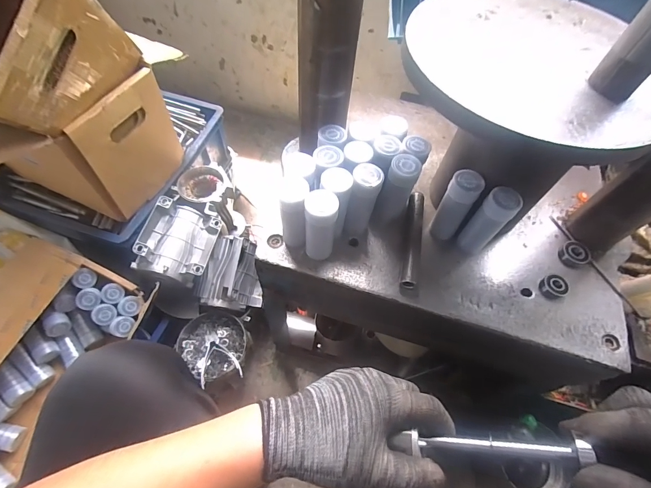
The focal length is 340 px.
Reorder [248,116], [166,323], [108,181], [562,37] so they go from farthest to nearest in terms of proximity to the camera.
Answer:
1. [248,116]
2. [166,323]
3. [108,181]
4. [562,37]

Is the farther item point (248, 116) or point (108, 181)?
point (248, 116)

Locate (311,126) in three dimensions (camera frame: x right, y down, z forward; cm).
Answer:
(-1.9, -15.3, 44.1)

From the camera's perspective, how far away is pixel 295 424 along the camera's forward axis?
261 millimetres

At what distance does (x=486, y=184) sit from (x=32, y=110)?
1.767 ft

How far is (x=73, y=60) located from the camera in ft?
1.393

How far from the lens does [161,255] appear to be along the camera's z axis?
2.020 feet

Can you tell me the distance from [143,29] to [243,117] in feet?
1.242

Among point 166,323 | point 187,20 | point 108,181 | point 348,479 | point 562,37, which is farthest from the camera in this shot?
point 187,20

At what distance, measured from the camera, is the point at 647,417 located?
0.734ft

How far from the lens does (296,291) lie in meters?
0.471

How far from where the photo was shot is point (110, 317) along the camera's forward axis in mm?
581

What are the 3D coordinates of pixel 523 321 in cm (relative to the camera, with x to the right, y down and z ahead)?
(23.6, 9.3, 40.2)

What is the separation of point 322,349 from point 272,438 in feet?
1.607

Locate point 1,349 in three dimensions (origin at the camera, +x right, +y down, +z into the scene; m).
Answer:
(-0.485, 0.158, 0.505)

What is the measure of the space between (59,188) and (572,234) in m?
0.847

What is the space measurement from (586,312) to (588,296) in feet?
0.074

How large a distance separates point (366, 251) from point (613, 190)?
307mm

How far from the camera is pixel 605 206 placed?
42.3 cm

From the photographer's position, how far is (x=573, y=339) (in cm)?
39.4

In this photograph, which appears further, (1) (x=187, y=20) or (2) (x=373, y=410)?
(1) (x=187, y=20)

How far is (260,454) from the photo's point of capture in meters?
0.249

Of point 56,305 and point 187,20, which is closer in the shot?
point 56,305
